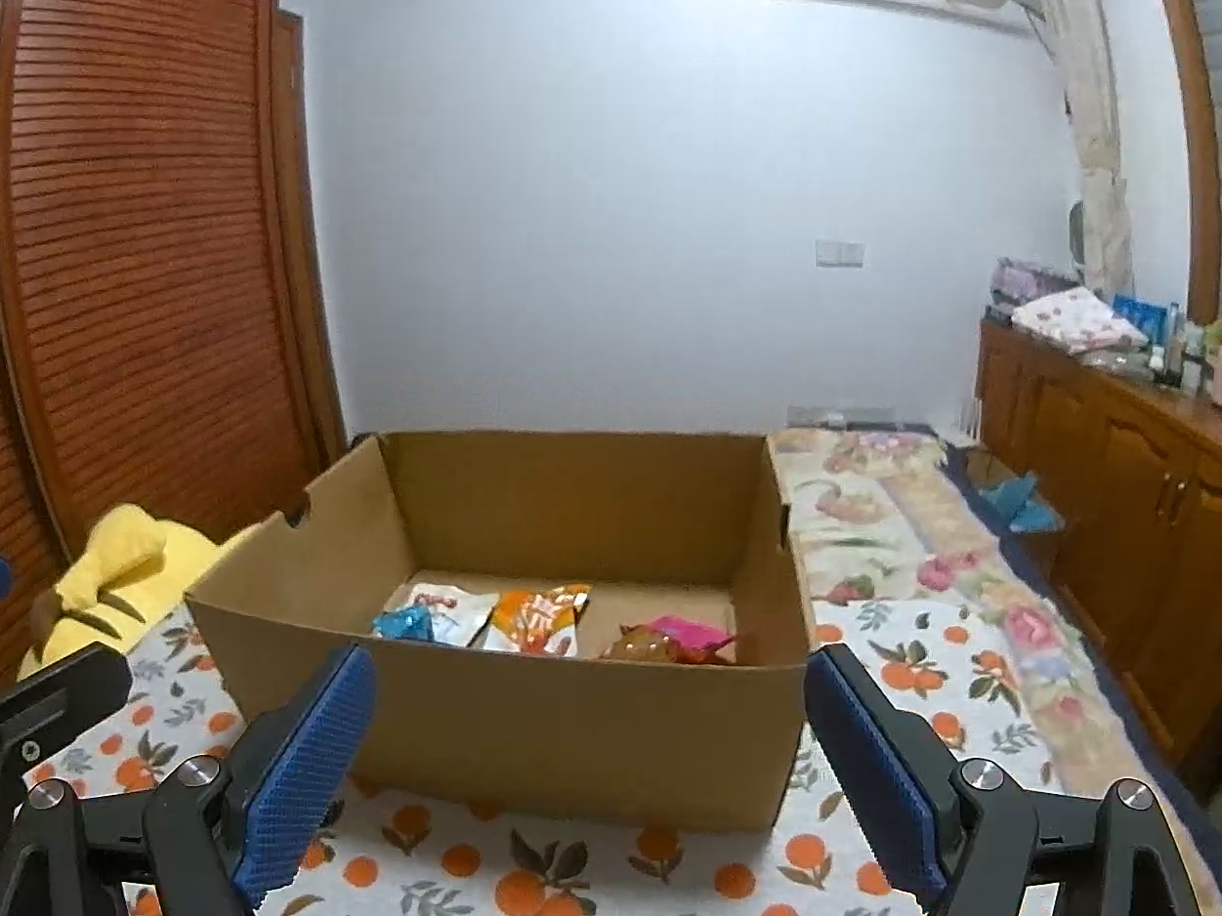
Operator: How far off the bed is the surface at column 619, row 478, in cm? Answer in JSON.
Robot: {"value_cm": 8}
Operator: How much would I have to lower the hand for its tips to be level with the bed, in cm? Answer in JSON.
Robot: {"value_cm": 19}
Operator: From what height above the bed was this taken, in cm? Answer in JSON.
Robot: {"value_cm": 28}
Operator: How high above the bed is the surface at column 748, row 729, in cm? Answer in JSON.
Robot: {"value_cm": 9}
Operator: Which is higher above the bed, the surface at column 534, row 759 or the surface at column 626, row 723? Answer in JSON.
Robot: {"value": "surface at column 626, row 723"}
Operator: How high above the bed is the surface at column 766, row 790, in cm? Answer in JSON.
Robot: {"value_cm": 4}
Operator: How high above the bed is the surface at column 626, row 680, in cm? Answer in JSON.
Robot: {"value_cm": 11}
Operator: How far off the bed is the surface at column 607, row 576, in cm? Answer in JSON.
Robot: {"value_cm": 0}
